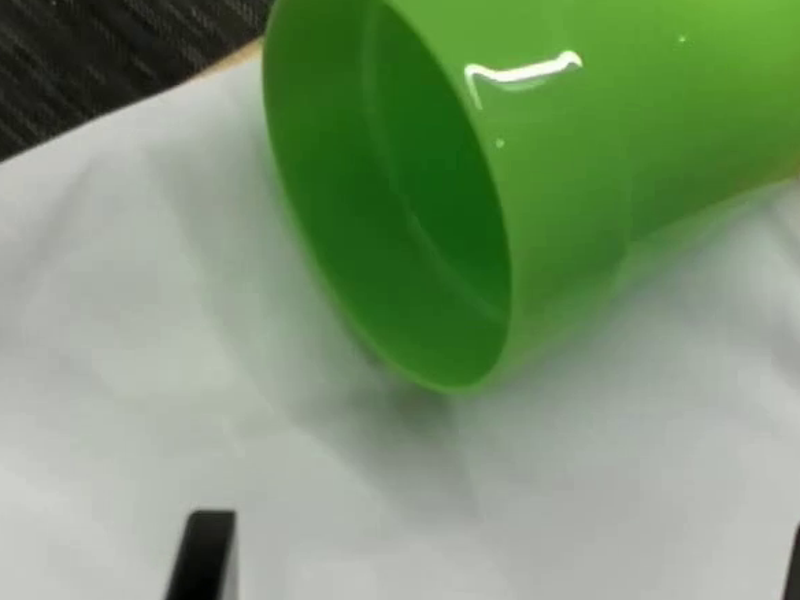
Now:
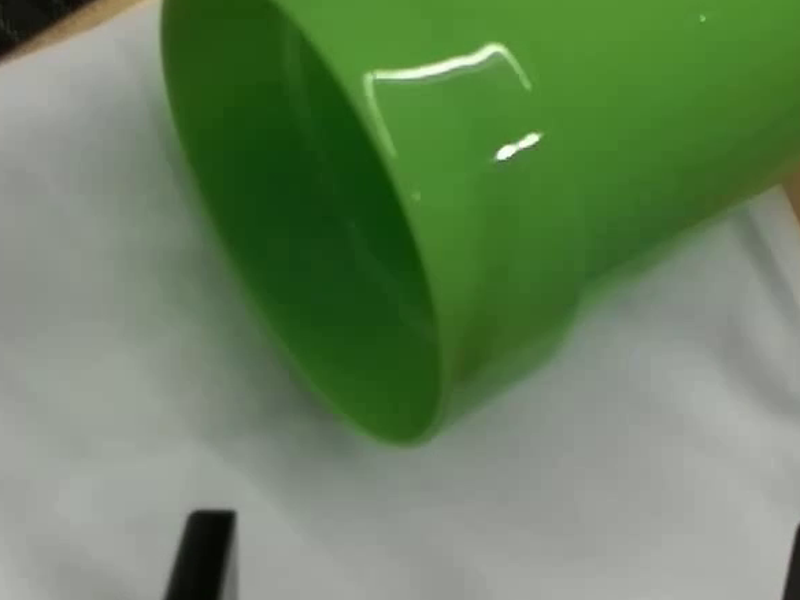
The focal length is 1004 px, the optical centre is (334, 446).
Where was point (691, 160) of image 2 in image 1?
[719, 114]
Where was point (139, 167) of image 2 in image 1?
[238, 191]
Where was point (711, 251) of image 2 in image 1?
[750, 250]
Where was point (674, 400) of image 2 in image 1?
[733, 391]
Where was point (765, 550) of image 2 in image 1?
out of view
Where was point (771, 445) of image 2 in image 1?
out of view
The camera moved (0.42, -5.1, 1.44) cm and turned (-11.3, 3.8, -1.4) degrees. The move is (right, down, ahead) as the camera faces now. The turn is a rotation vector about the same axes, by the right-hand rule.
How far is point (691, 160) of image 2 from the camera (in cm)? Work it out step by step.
Match in image 1: (719, 114)
Lens distortion: small
Without the rotation = (719, 114) rotated by (11.3, -3.8, 1.4) degrees = (686, -103)
Disparity in y = -103 - 160 = -263 px
Pixels from centre = -103 - 446 = -549 px
Depth = (focal length * move down - pixels from centre * move ahead) / disparity = (1004 * (-5.1) - (-549) * 1.44) / (-263) = (-5120.4 - (-790.56)) / (-263) = -4329.84 / (-263) = 16.5 cm
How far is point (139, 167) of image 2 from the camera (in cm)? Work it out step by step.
Match in image 1: (238, 191)
Lens distortion: small
Without the rotation = (238, 191) rotated by (11.3, -3.8, 1.4) degrees = (170, -41)
Disparity in y = -41 - 167 = -208 px
Pixels from centre = -41 - 446 = -487 px
Depth = (focal length * move down - pixels from centre * move ahead) / disparity = (1004 * (-5.1) - (-487) * 1.44) / (-208) = (-5120.4 - (-701.28)) / (-208) = -4419.12 / (-208) = 21.2 cm
